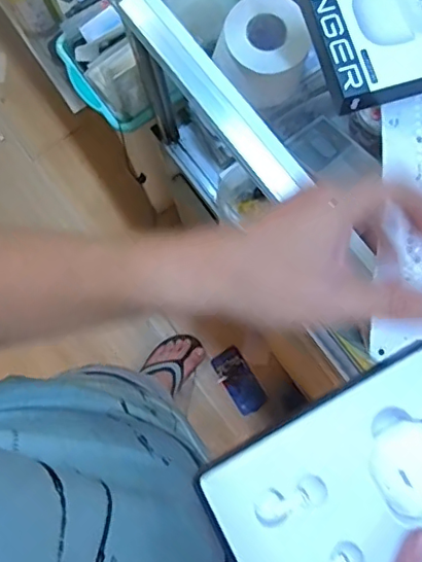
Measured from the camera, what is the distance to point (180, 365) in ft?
4.60

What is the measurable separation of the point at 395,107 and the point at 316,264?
19.3 cm

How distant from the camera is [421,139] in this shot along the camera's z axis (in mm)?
415

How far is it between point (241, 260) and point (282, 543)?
150mm

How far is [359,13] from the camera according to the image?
398 millimetres

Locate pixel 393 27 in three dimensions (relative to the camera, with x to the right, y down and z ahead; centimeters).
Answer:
(13.4, -18.6, 39.6)

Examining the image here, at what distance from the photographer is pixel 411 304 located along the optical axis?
0.964ft

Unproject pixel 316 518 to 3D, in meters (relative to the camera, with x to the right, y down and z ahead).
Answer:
(0.057, 0.123, 0.327)

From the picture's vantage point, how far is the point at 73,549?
0.902 feet

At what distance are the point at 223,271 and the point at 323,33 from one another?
20.9 centimetres

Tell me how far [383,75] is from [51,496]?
1.087ft

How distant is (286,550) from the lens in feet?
1.07

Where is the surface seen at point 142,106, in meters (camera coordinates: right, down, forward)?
(-0.087, -0.223, 0.711)

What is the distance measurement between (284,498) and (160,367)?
1.06 m

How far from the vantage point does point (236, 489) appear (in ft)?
1.08

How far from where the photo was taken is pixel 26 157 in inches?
60.99

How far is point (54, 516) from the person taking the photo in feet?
0.90
